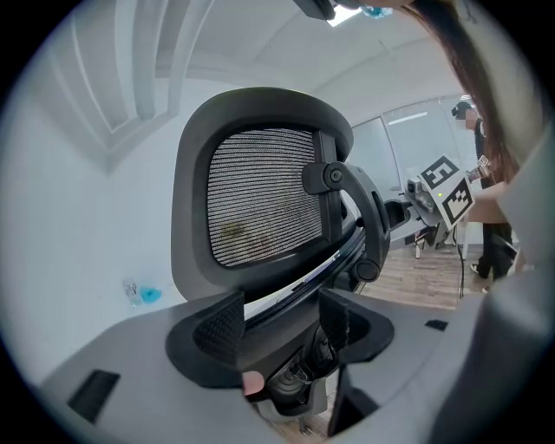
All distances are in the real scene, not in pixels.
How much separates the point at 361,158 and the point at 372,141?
1.231ft

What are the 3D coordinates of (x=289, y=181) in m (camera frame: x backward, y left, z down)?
(-0.110, -0.009, -0.036)

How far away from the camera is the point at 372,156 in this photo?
1943 millimetres

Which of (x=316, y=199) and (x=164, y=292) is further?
(x=164, y=292)

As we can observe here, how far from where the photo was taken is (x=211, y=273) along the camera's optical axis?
85mm

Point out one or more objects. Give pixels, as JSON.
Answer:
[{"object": "mesh headrest", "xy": [259, 209]}]

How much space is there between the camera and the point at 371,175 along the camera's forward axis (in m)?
2.08

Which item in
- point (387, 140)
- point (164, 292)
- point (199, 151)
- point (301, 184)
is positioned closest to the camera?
point (199, 151)

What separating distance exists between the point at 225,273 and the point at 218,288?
12mm

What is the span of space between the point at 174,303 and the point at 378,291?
193.3 centimetres

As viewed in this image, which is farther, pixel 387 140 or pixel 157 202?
pixel 387 140

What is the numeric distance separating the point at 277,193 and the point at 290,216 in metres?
0.02

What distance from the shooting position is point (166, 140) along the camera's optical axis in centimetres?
63.7

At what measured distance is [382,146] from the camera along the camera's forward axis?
1.74m

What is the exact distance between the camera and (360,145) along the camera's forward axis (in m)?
2.03

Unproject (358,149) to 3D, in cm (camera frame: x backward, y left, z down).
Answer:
(-209.3, -154.0, -142.5)

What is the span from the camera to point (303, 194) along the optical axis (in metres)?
0.12

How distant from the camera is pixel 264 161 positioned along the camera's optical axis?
0.10 metres
